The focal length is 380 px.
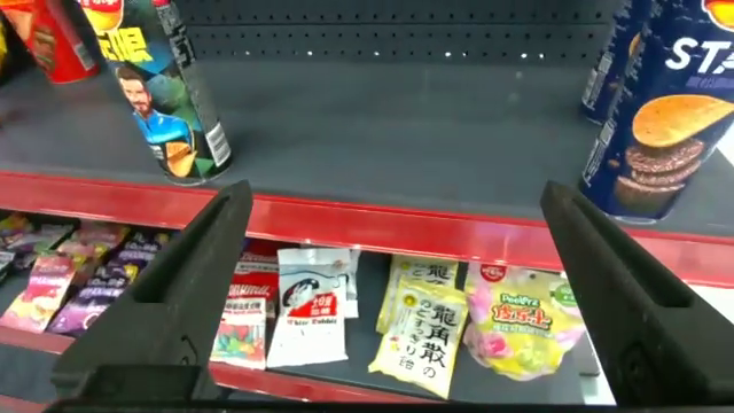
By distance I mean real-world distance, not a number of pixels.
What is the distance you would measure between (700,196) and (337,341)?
0.544 meters

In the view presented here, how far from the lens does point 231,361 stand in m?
0.665

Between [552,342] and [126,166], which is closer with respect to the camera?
[126,166]

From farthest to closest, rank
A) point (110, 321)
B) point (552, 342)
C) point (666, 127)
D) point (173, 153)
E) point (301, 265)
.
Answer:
point (301, 265)
point (552, 342)
point (173, 153)
point (666, 127)
point (110, 321)

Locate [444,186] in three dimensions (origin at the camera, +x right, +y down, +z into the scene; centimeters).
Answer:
(6.5, -1.8, 33.0)

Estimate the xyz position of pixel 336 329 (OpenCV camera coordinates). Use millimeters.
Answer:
(-58, 218, 680)

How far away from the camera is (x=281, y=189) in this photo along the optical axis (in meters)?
0.338

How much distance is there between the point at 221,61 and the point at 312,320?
0.463m

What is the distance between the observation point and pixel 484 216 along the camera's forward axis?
304 millimetres

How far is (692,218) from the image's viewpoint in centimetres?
28.8

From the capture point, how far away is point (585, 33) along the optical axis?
479mm

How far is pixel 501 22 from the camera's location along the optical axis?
0.488 meters

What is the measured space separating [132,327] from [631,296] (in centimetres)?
10.2

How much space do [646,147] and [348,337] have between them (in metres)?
0.564

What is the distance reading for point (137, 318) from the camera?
7.4cm

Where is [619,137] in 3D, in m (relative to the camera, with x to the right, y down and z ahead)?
(0.172, -0.049, 0.262)

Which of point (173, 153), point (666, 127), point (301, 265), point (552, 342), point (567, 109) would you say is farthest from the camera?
point (301, 265)

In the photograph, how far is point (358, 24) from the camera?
1.720ft

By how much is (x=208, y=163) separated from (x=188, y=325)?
0.937 ft

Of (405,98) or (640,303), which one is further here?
(405,98)

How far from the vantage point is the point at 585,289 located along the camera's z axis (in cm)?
10.2

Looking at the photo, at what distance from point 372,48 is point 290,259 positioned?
42.4 centimetres

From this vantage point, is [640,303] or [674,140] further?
[674,140]
